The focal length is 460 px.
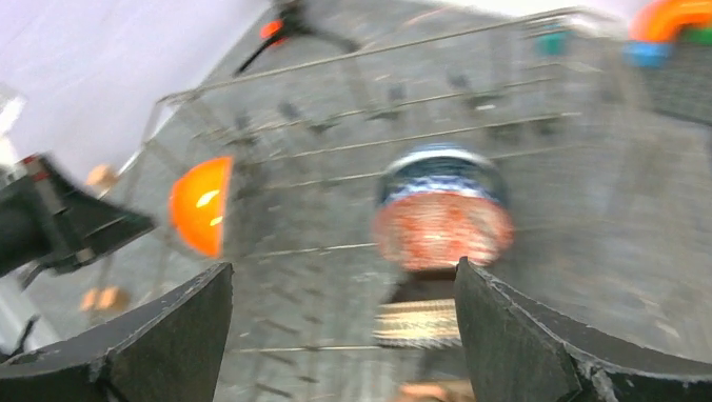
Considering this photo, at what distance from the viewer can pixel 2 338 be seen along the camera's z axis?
0.63 meters

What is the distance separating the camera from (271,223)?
583 mm

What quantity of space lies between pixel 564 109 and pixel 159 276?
54.6 centimetres

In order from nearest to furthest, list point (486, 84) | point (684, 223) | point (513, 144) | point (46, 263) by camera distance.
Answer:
point (46, 263) < point (684, 223) < point (513, 144) < point (486, 84)

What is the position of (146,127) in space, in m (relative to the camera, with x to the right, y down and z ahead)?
(-0.364, -0.127, 0.789)

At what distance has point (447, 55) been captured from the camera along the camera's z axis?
0.63m

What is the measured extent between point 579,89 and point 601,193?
0.14 metres

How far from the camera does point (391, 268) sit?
50.1 cm

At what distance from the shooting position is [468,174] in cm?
38.0

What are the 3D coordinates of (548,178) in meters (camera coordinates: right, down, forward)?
(0.208, -0.024, 0.498)

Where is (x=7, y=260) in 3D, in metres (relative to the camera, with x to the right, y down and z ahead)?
(-0.269, 0.046, 0.342)

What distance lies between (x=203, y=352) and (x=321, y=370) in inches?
14.89

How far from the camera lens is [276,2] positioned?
0.82 metres

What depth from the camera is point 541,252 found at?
460 mm

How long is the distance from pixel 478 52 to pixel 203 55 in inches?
19.48

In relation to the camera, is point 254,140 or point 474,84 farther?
point 254,140

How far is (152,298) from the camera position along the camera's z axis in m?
0.58

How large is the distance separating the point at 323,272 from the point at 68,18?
0.53 metres

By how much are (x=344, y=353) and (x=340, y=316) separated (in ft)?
0.13

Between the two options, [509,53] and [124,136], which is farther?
[124,136]

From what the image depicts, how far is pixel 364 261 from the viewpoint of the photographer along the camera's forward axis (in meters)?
0.52

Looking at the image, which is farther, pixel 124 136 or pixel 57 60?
pixel 124 136

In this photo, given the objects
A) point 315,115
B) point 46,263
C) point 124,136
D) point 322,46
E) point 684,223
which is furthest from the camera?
point 124,136
